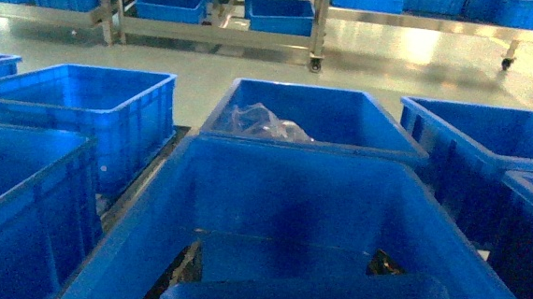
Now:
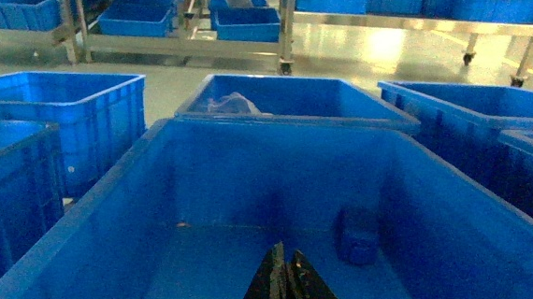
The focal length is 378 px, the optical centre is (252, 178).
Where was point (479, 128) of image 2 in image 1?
[486, 165]
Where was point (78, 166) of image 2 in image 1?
[110, 166]
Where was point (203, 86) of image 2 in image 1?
[229, 94]
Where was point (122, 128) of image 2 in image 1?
[151, 128]
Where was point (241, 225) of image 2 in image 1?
[253, 236]
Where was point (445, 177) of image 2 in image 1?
[437, 223]
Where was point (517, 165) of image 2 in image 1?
[516, 209]
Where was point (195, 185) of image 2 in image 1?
[214, 197]
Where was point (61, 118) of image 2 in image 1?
[98, 123]
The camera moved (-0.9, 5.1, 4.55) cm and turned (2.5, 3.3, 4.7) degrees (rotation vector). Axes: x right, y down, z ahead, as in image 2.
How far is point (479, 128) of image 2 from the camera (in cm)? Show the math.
In image 1: (486, 165)
Lens distortion: small
Without the rotation = (486, 165) rotated by (-2.5, -3.3, -4.7) degrees = (455, 164)
Shift in y = 164 - 128 = 36 px
Pixels from centre = 164 - 178 = -14 px
Depth = (focal length · move down - pixels from centre · move ahead) / shift = (378 · 5.1 - (-14) · 4.55) / 36 = (1927.8 - (-63.7)) / 36 = 1991.5 / 36 = 55.3 cm
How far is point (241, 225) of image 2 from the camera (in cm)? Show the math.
In image 1: (253, 236)
Lens distortion: small
Without the rotation = (253, 236) rotated by (-2.5, -3.3, -4.7) degrees = (237, 254)
Shift in y = 254 - 225 = 29 px
Pixels from centre = 254 - 178 = 76 px
Depth = (focal length · move down - pixels from centre · move ahead) / shift = (378 · 5.1 - 76 · 4.55) / 29 = (1927.8 - 345.8) / 29 = 1582 / 29 = 54.6 cm
